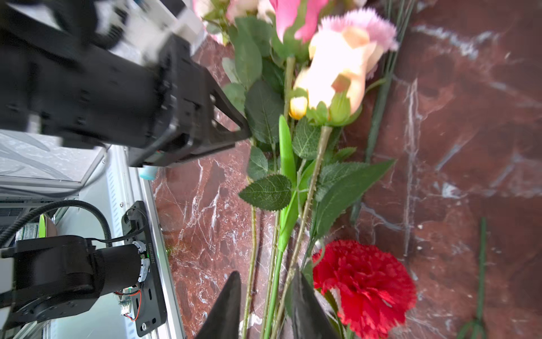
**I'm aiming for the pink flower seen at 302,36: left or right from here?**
right

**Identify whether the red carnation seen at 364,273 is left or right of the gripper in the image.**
right

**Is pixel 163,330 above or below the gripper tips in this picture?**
below

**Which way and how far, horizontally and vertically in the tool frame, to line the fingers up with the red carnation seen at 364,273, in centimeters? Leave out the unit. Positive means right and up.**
(6.7, -2.9)

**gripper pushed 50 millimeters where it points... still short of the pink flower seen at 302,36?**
yep

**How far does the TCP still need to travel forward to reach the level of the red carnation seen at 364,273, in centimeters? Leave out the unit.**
2.5

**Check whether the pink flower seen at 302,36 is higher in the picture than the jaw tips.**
yep

